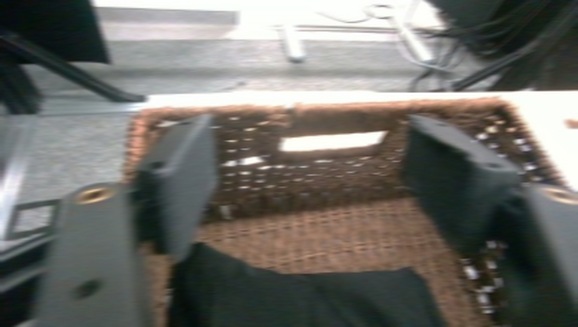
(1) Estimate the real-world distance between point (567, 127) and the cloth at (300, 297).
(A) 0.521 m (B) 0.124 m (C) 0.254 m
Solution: A
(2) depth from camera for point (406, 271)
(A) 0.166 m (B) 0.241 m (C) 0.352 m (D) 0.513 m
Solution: B
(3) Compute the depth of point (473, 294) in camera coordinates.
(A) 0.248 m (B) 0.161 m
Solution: A
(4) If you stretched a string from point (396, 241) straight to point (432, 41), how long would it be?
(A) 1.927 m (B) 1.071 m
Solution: A
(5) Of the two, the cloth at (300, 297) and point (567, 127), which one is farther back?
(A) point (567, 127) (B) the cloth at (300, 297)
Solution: A
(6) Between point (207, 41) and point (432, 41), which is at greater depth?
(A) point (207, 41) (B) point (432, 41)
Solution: B
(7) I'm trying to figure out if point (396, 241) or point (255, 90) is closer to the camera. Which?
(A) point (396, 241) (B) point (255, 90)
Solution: A
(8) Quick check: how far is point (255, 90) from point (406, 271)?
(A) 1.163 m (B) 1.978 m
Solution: A
